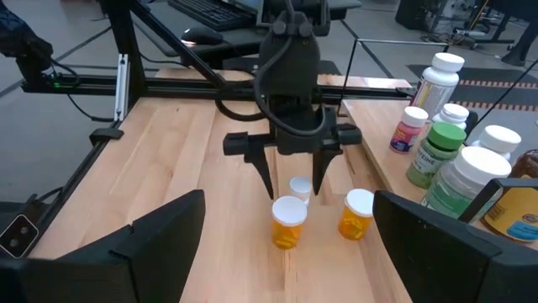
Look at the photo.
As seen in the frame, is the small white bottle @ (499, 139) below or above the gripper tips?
The small white bottle @ (499, 139) appears above the gripper tips in the frame.

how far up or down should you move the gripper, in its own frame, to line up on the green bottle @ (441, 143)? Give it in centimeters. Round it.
The up/down offset of the green bottle @ (441, 143) from the tool axis, in the gripper's frame, is 7 centimeters down.

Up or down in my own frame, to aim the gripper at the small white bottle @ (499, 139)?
In gripper coordinates, pointing straight at the small white bottle @ (499, 139) requires the gripper to move down.

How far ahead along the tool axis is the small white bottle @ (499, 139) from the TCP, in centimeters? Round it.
Still 27 centimeters.

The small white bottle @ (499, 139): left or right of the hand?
Right, as far as I can tell.

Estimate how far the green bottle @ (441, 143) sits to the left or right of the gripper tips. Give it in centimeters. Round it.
24 centimeters right, more or less.

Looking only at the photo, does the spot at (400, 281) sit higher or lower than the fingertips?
In the photo, the spot at (400, 281) appears lower than the fingertips.

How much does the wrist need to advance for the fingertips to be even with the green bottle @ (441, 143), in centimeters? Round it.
Around 27 centimeters forward.

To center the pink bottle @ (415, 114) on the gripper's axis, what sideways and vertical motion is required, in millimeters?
Aligning the claw with the pink bottle @ (415, 114) in gripper coordinates takes 239 millimeters right and 45 millimeters down.

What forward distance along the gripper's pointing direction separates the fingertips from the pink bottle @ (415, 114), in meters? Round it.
0.36 meters or so.

